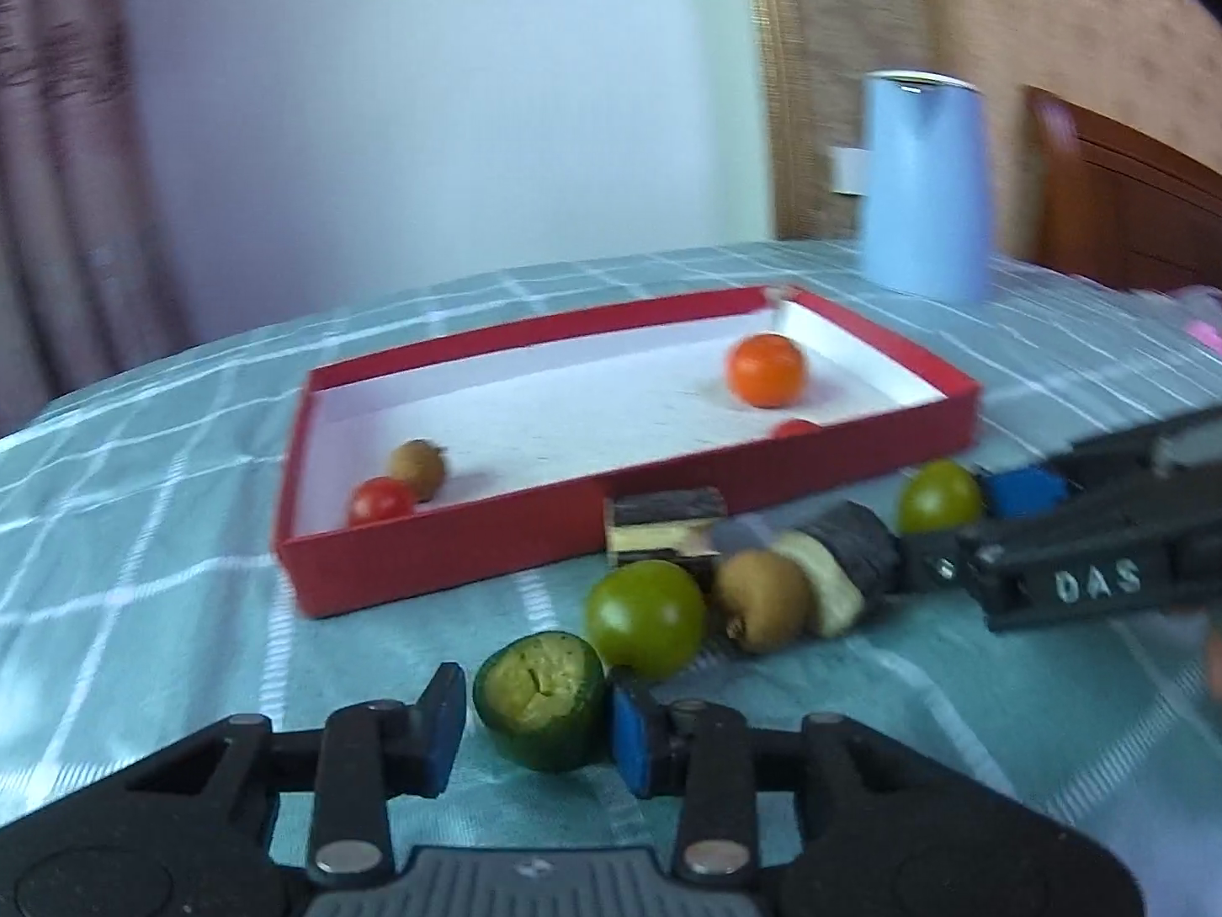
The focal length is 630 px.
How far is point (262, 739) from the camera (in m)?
0.089
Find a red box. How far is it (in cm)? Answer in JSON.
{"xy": [552, 531], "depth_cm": 21.5}
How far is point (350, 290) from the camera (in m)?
1.183
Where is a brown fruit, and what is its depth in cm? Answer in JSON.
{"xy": [767, 600], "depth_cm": 16.3}
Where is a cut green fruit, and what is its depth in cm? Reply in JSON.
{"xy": [544, 712], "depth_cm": 13.4}
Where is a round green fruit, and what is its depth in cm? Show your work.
Location: (646, 620)
Endpoints: (585, 620), (707, 620)
Apparent size = 707 - 585 = 122 px
Real size ≈ 3.4 cm
Depth = focal length · real size / apparent size = 630 · 3.4 / 122 = 17.6 cm
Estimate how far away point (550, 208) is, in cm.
109.2
